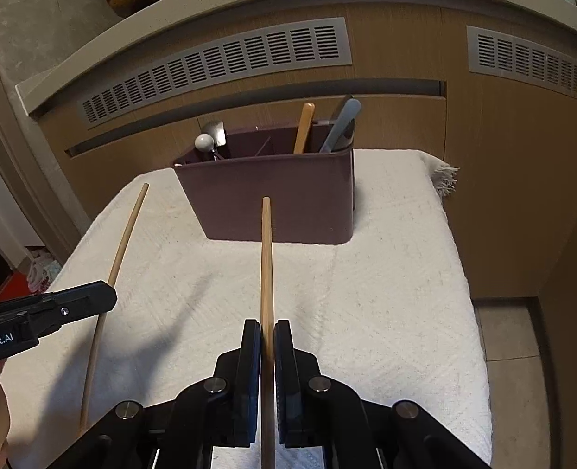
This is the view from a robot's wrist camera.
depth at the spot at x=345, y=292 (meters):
0.247
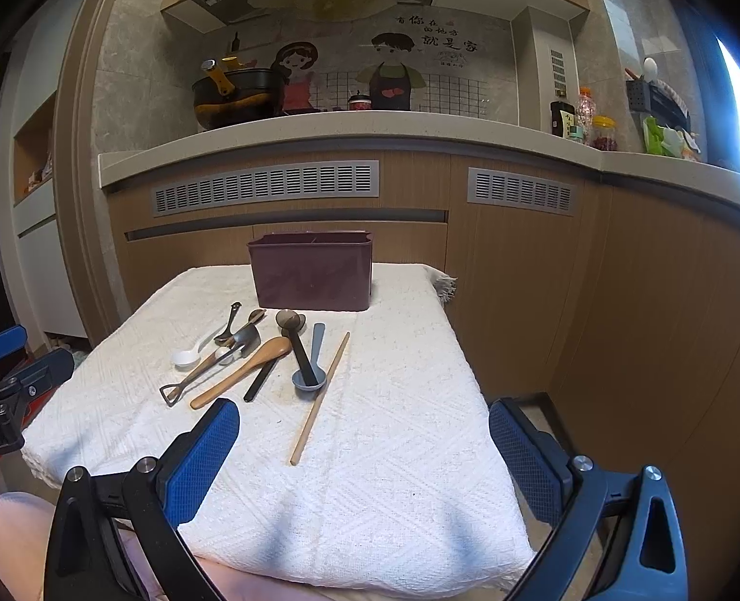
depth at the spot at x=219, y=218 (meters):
0.626
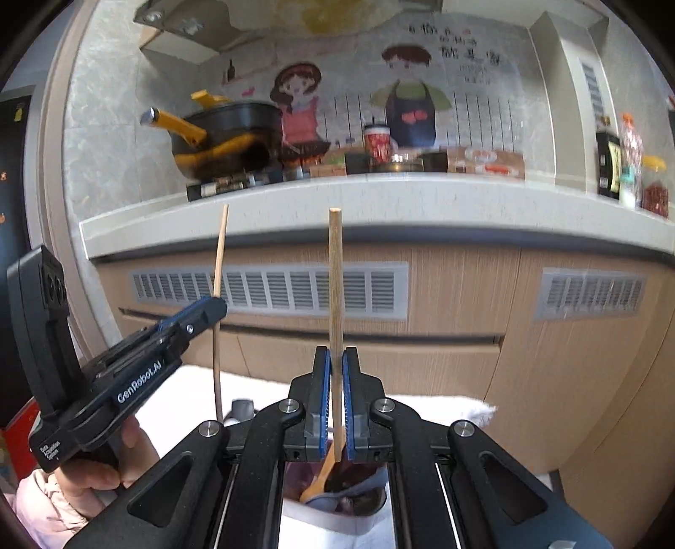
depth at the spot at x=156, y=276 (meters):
0.435
